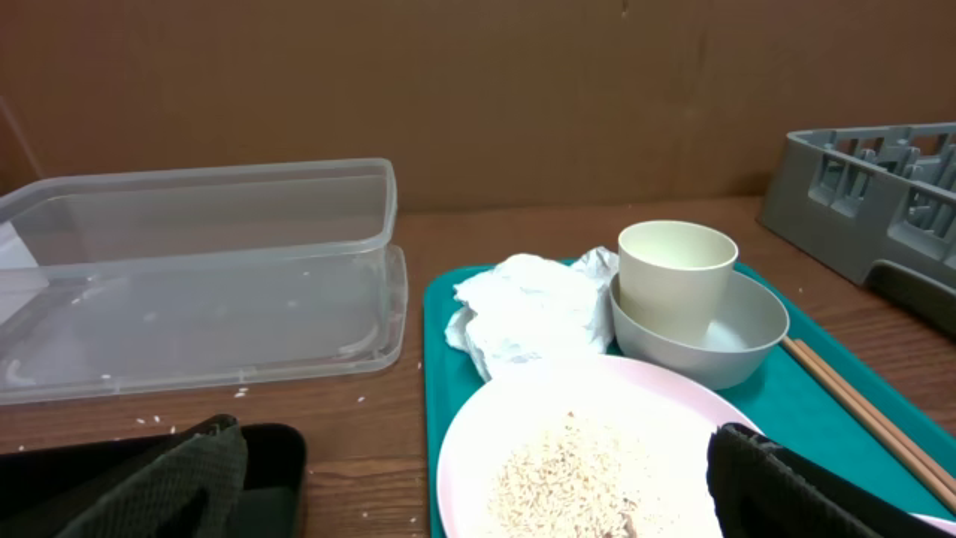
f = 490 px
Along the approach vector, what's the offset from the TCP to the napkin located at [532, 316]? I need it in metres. 0.237 metres
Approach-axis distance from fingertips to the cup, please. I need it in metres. 0.254 metres
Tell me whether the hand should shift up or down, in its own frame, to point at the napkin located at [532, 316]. Down
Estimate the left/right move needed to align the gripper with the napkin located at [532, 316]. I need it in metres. Right 0.039 metres
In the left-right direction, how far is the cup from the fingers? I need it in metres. Right 0.146 metres
